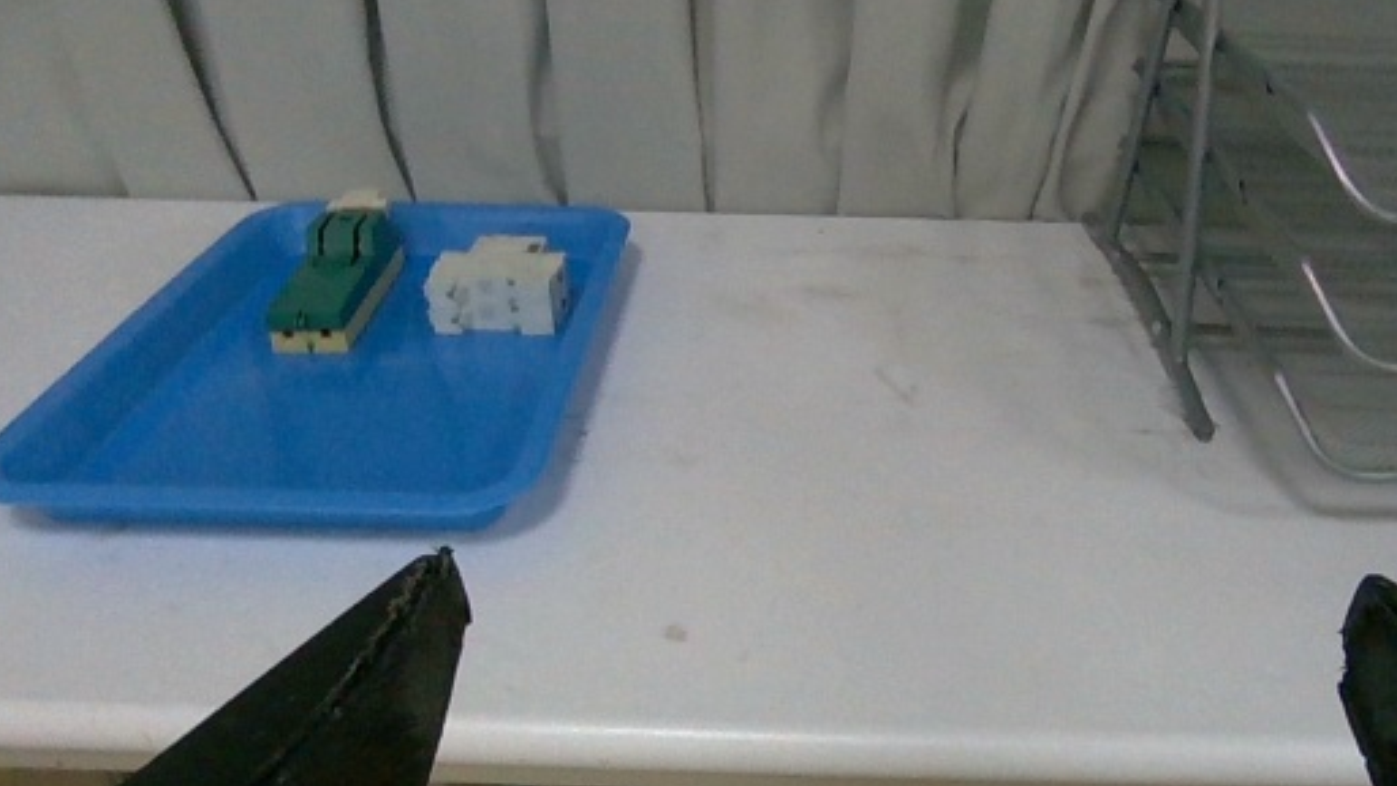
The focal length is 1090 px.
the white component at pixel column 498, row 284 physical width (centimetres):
8.2
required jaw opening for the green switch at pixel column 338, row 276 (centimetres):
5.7
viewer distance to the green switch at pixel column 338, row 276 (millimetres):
655
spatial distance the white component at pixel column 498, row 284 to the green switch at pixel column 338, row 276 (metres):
0.104
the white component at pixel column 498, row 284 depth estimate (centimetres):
63.7
